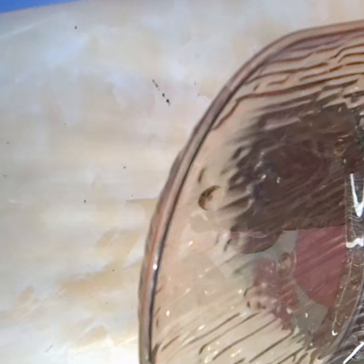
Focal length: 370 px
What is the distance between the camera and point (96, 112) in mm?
164mm
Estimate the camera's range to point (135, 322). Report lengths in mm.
174mm
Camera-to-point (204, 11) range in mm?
204mm
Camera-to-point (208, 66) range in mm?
205mm
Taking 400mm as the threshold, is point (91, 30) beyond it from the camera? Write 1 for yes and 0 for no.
0
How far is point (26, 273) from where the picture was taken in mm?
145mm
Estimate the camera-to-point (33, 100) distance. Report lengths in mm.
148mm
